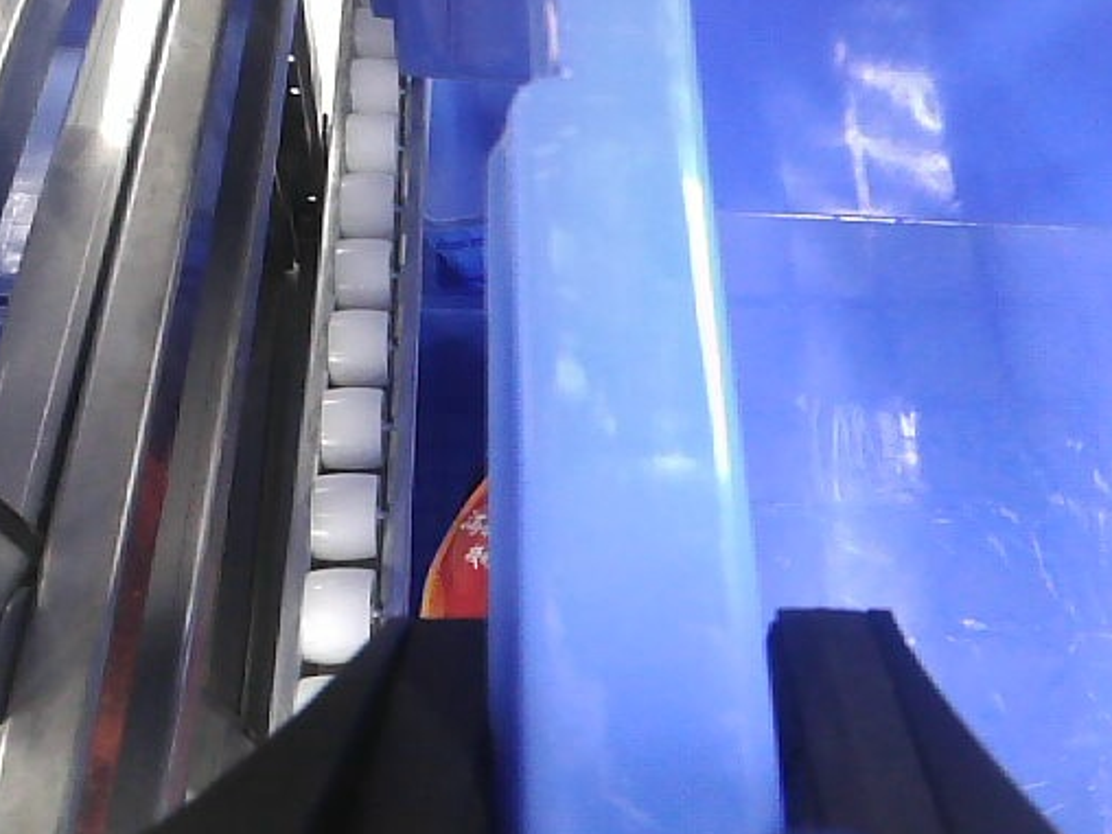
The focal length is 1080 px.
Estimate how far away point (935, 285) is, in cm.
32.3
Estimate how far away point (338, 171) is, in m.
0.457
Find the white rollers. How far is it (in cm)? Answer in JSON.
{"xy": [355, 349], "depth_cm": 40.9}
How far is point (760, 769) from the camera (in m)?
0.078
